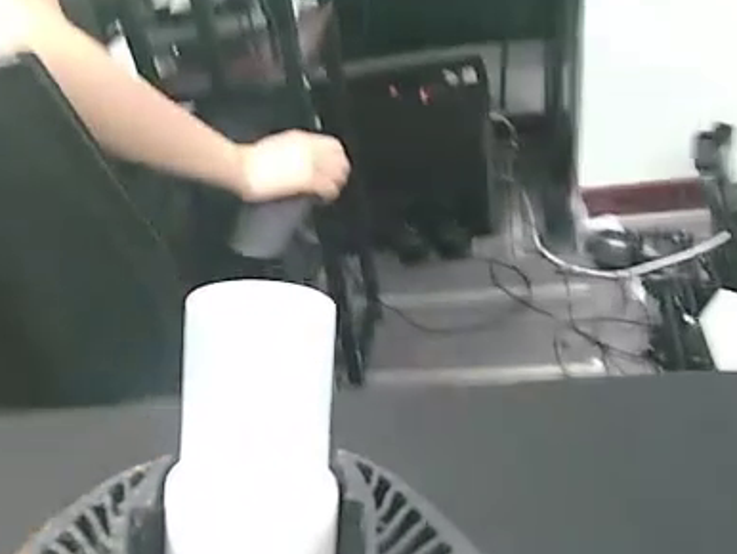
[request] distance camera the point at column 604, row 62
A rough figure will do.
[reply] 167 centimetres.
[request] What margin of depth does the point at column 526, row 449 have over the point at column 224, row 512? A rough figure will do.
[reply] 36 centimetres.
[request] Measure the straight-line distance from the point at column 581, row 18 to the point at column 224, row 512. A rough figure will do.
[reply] 165 centimetres.
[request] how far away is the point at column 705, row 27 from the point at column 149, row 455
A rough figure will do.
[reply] 135 centimetres.
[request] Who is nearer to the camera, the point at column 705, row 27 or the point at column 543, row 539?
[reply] The point at column 543, row 539.
